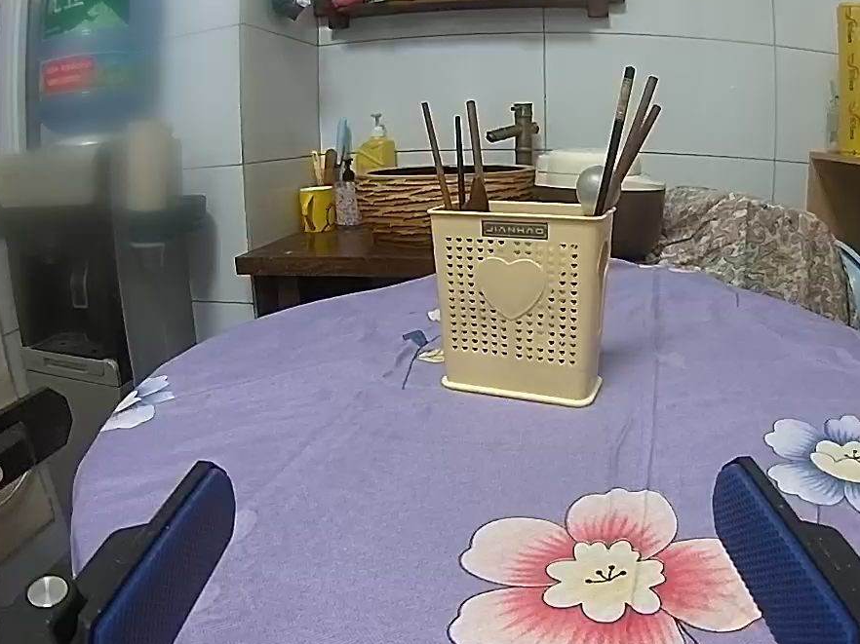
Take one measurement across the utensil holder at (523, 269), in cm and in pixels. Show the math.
Actual size ≈ 13.3 cm
Edges: (439, 295), (602, 307)
Size in pixels = √((602 - 439)² + (307 - 295)²) = 163 px
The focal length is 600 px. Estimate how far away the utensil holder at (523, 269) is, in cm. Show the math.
Depth = focal length × actual size / size in pixels = 600 × 13.3 / 163 = 49.0 cm
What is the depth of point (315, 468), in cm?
38.8
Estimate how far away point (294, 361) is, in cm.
57.5
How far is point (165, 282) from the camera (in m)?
1.14
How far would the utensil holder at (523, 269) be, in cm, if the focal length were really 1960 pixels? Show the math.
Depth = focal length × actual size / size in pixels = 1960 × 13.3 / 163 = 159.9 cm
